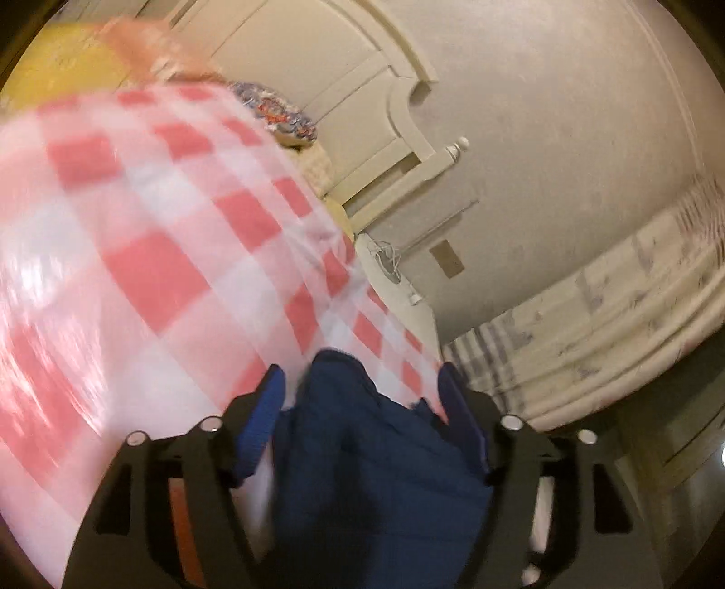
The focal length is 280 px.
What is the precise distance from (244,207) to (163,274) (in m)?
0.11

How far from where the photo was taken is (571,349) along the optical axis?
31.59 inches

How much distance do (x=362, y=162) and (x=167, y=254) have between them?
96.0 centimetres

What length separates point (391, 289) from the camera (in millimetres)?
1019

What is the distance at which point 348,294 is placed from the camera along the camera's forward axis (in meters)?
0.39

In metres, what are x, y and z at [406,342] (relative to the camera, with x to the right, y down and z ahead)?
(0.080, 0.081, 0.493)

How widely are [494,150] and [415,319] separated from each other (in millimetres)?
751

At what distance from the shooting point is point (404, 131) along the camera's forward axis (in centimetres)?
87.6

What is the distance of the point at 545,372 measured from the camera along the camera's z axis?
0.81m

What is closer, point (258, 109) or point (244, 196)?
point (244, 196)

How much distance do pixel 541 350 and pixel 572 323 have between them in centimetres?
18.3

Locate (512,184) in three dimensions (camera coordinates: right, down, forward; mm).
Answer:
(622, -464, 960)

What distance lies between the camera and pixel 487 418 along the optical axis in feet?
0.26

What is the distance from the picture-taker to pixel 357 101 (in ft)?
2.74

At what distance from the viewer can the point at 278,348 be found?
20.5 cm

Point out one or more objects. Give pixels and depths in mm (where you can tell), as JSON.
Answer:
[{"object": "red-and-white checked bedspread", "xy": [150, 254], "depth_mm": 129}, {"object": "navy padded jacket", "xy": [376, 449]}, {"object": "cream headboard", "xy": [390, 113], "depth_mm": 849}, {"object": "bedside stand", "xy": [399, 281], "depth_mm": 1132}]

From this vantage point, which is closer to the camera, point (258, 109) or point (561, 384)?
point (258, 109)
